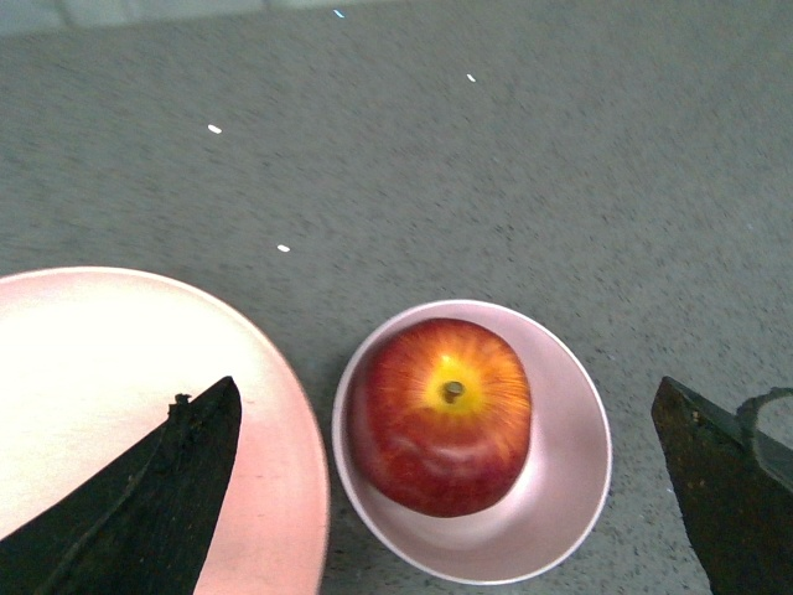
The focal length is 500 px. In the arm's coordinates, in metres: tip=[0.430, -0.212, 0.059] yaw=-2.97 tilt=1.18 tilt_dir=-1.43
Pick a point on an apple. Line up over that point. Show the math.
Apple: at (440, 417)
Where the gripper would land: (390, 532)
Offset right in the image ≈ 0.014 m
Offset up in the image ≈ 0.032 m
Image right, in the arm's axes = (cos(yaw), sin(yaw)) = (cos(-2.97), sin(-2.97)) = (-0.985, -0.171)
Image up, in the arm's axes = (-sin(yaw), cos(yaw)) = (0.171, -0.985)
Move = offset right * image right + offset up * image up = 0.014 * (-0.985, -0.171) + 0.032 * (0.171, -0.985) = (-0.008, -0.034) m
Target = tip + move = (0.430, -0.212) + (-0.008, -0.034) = (0.422, -0.246) m
Distance to move = sqrt((-0.008)^2 + (-0.034)^2) = 0.035 m
Lined up before moving (within 0.02 m)? 0.035 >= 0.02, so no
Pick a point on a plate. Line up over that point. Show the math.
Plate: at (99, 372)
Where the gripper would land: (390, 532)
Offset right in the image ≈ -0.141 m
Offset up in the image ≈ 0.070 m
Image right, in the arm's axes = (cos(yaw), sin(yaw)) = (cos(-2.97), sin(-2.97)) = (-0.985, -0.171)
Image up, in the arm's axes = (-sin(yaw), cos(yaw)) = (0.171, -0.985)
Move = offset right * image right + offset up * image up = -0.141 * (-0.985, -0.171) + 0.070 * (0.171, -0.985) = (0.151, -0.045) m
Target = tip + move = (0.430, -0.212) + (0.151, -0.045) = (0.581, -0.257) m
Distance to move = sqrt(0.151^2 + (-0.045)^2) = 0.158 m
Lined up before moving (within 0.02 m)? 0.158 >= 0.02, so no
